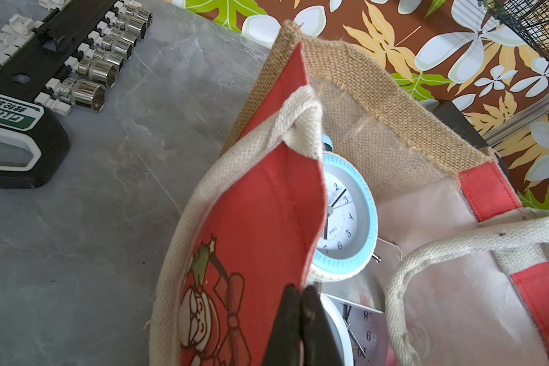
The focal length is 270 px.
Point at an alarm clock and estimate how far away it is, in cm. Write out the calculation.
Pixel: (349, 236)
Edge pixels: (340, 280), (354, 166)
Apparent size = sqrt((354 - 340)^2 + (280 - 166)^2) = 115 px
True size: about 7.4 cm
Distance = focal length * true size / apparent size = 270 * 7.4 / 115 = 17.4 cm
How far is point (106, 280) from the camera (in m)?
0.242
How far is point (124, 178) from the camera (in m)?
0.292
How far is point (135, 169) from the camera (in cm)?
30.3
